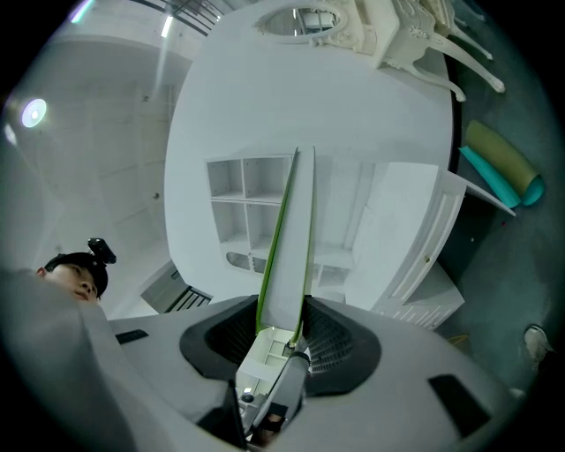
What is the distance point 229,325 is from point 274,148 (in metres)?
1.02

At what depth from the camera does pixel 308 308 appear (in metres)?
0.09

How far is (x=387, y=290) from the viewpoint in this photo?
44.4 centimetres

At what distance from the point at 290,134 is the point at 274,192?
42.7 cm

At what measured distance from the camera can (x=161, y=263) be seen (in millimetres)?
2949

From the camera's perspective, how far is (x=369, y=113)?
0.60 meters

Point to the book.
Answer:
(287, 248)

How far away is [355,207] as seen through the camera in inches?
35.21

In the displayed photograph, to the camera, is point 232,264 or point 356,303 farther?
point 232,264

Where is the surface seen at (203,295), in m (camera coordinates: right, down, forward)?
(-1.705, 1.505, 2.430)

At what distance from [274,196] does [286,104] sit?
0.65 metres

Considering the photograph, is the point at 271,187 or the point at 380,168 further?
the point at 271,187

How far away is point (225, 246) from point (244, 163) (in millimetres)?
707

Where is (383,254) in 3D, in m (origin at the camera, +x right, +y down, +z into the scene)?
(0.467, 0.136, 0.526)

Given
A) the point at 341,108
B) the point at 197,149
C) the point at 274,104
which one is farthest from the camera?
the point at 197,149

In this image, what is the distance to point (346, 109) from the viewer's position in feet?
2.08

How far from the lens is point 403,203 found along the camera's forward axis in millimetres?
420

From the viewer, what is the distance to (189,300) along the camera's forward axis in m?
2.34
